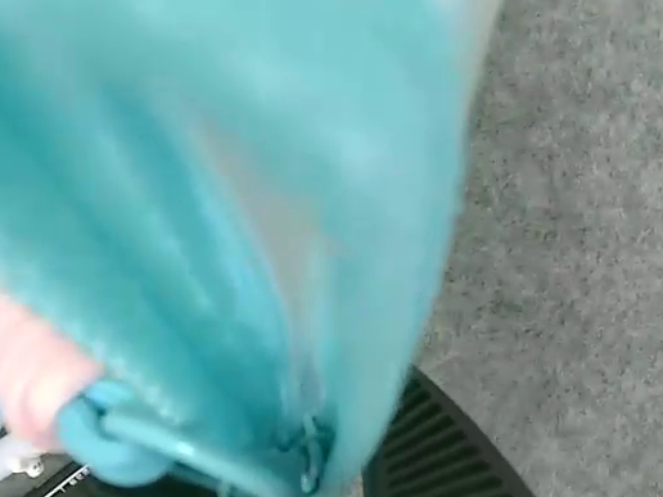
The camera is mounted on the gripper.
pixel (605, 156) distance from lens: 0.24 m.
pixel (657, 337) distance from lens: 0.25 m.
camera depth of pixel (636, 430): 0.26 m.
